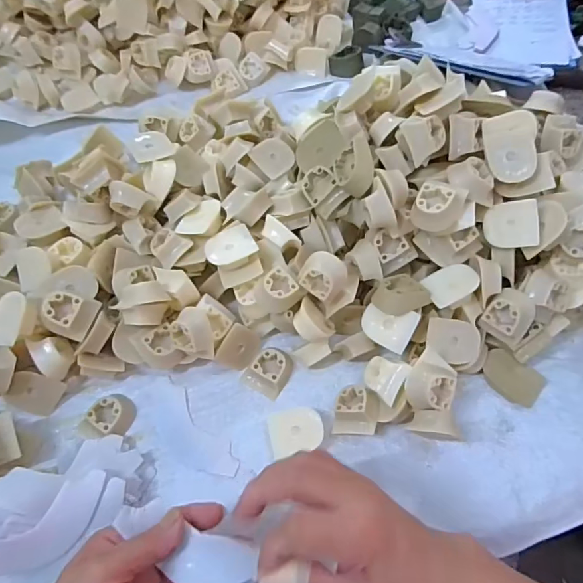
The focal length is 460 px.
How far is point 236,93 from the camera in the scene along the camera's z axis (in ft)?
2.16

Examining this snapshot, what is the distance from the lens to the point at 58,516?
37.2cm

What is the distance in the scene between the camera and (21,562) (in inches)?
14.70

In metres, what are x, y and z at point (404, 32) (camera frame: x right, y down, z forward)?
(0.176, -0.405, 0.721)

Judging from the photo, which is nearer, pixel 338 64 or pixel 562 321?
pixel 562 321

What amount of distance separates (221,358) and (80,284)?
0.16 metres

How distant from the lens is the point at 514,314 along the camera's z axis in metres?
0.41

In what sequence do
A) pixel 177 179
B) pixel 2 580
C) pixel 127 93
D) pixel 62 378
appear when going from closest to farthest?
1. pixel 2 580
2. pixel 62 378
3. pixel 177 179
4. pixel 127 93

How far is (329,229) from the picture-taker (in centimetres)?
47.4

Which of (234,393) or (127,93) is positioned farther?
(127,93)

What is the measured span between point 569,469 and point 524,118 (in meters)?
0.33

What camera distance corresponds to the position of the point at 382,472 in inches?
16.64

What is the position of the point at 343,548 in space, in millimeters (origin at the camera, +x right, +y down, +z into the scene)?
(29, 142, 255)

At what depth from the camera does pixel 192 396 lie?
458 mm

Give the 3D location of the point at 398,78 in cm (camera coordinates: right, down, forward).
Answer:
(11.3, -22.5, 48.6)

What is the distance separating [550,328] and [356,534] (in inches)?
11.83

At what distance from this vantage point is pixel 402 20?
29.17 inches

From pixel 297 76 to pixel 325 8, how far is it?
137mm

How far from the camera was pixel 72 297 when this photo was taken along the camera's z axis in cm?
42.9

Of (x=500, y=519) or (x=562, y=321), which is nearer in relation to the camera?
(x=500, y=519)

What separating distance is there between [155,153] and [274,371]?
26.1 cm

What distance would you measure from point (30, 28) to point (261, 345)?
1.928 ft

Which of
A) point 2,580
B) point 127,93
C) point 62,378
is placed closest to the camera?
point 2,580
